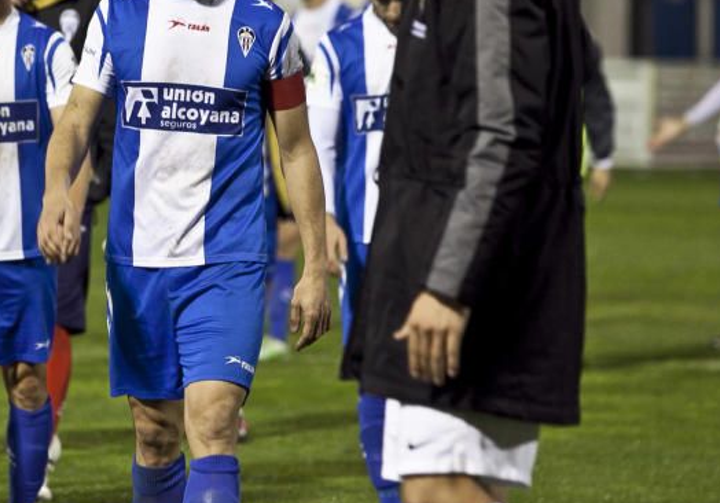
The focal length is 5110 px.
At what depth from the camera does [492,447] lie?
974cm

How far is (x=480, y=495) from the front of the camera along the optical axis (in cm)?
973

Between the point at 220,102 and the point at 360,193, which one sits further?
the point at 360,193

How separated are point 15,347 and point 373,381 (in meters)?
5.40

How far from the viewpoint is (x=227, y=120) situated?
12.7 metres

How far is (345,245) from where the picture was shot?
54.8ft

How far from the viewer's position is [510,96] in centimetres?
934

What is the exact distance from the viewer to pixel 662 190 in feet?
199

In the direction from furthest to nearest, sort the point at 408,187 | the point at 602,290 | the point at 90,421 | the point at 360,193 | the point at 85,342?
the point at 602,290 → the point at 85,342 → the point at 90,421 → the point at 360,193 → the point at 408,187

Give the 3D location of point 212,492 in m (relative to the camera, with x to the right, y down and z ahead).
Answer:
(-0.35, 0.58, 12.24)

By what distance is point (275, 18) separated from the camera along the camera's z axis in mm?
12765

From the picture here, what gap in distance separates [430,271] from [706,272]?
29479 millimetres

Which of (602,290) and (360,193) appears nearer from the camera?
(360,193)

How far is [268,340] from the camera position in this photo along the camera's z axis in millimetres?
28615

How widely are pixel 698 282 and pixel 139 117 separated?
24675 millimetres

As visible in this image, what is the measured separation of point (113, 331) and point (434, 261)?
3.55 m

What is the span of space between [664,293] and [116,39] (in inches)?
906

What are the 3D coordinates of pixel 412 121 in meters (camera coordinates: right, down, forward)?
(0.10, -0.24, 9.63)

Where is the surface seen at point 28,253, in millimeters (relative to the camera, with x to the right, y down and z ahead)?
(-963, 6, 14817)

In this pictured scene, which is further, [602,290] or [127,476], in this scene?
[602,290]

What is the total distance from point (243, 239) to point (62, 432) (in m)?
8.83

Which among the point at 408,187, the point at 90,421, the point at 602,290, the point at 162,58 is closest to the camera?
the point at 408,187

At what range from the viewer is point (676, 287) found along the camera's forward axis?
3629 centimetres
